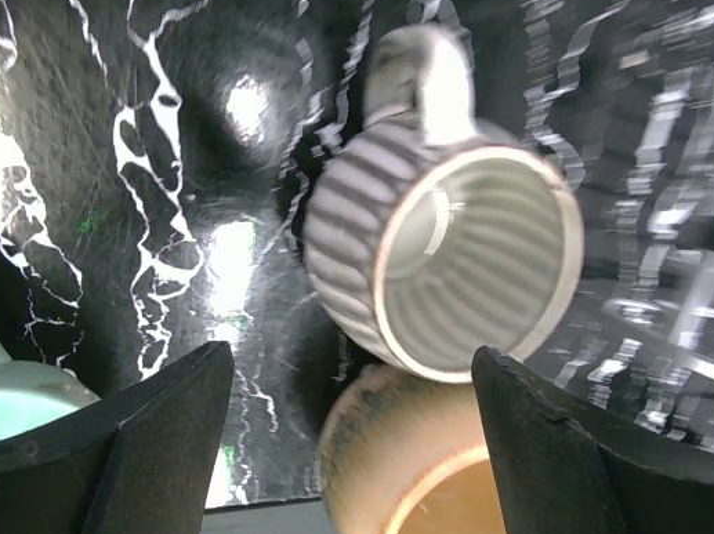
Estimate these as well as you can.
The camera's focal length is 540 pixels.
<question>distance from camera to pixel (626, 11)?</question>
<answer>About 0.264 m</answer>
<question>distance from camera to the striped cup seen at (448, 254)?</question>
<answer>About 0.260 m</answer>
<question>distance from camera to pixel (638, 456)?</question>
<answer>About 0.075 m</answer>
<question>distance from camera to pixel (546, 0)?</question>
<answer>About 0.248 m</answer>
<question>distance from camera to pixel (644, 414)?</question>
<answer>About 0.382 m</answer>
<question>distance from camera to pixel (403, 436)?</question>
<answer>About 0.212 m</answer>
